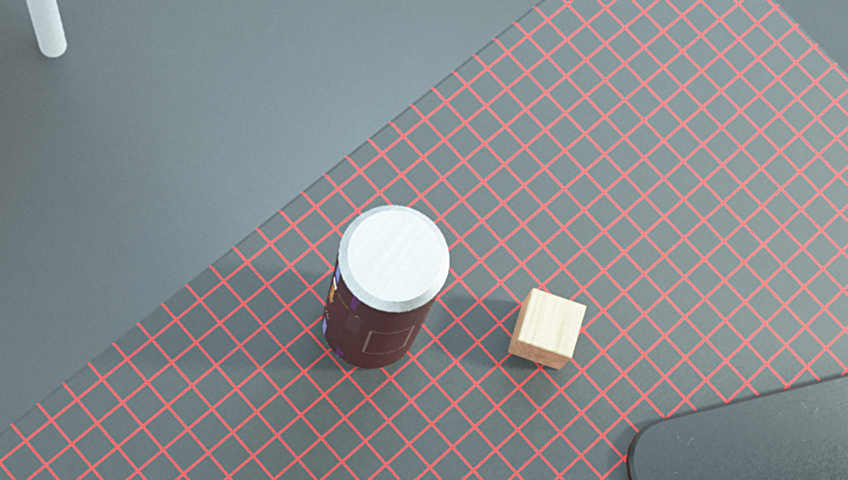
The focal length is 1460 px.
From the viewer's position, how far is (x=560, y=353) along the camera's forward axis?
0.798 m

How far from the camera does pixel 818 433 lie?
82.5cm

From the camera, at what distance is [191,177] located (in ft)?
5.096

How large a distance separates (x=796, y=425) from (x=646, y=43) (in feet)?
0.811

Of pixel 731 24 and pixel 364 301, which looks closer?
pixel 364 301

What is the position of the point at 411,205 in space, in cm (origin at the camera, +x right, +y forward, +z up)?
(-0.7, 84.6, 2.0)

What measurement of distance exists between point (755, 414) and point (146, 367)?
1.115 feet

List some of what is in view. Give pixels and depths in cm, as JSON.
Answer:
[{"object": "can", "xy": [383, 285], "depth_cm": 68.9}]

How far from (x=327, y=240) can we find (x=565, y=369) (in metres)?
0.153

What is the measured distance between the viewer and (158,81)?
5.187 feet

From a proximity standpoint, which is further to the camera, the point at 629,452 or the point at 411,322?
the point at 629,452

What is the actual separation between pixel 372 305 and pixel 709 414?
0.236 m

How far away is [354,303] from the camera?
70.2 centimetres

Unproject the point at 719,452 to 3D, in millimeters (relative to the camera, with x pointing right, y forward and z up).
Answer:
(164, 814, -118)

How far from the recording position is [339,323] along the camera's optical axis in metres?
0.753

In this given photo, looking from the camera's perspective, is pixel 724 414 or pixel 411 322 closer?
pixel 411 322

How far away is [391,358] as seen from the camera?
79.3 cm

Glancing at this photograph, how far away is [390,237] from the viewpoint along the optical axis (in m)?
0.697
